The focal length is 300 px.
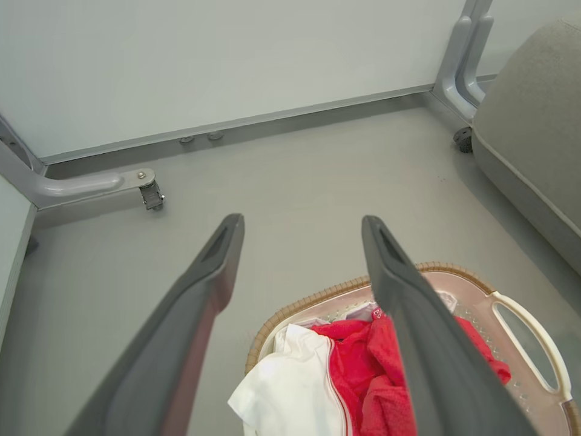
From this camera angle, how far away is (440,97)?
0.732 m

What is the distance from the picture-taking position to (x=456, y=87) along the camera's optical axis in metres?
0.739

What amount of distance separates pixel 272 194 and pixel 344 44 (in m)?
0.345

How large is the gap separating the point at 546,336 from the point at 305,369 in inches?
9.53

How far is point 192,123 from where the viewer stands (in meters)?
0.635

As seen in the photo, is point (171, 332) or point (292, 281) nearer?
point (171, 332)

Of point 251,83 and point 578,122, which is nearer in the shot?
point 578,122

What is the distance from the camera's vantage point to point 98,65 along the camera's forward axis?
0.495 meters

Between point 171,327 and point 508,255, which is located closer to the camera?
point 171,327

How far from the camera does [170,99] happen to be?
1.899 ft

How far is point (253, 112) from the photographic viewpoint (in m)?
0.657

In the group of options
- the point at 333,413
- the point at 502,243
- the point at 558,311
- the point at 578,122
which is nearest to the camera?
the point at 333,413

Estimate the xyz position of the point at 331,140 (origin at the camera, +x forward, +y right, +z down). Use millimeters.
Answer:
(723, 102, -192)

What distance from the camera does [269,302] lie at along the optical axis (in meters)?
0.491

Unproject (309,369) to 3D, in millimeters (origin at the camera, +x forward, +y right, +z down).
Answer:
(300, 19, 153)

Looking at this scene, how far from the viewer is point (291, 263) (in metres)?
0.531

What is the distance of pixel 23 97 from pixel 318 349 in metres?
0.636

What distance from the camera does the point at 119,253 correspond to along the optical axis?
552 mm

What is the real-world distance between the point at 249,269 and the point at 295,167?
266mm

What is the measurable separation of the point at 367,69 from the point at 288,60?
0.193 metres

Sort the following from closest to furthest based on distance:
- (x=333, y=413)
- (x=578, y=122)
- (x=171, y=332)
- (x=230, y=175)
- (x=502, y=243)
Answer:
(x=171, y=332)
(x=333, y=413)
(x=578, y=122)
(x=502, y=243)
(x=230, y=175)

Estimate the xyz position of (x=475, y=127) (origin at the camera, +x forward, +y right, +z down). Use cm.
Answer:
(56.0, 36.3, -17.7)

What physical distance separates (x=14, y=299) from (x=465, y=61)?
1.081 meters
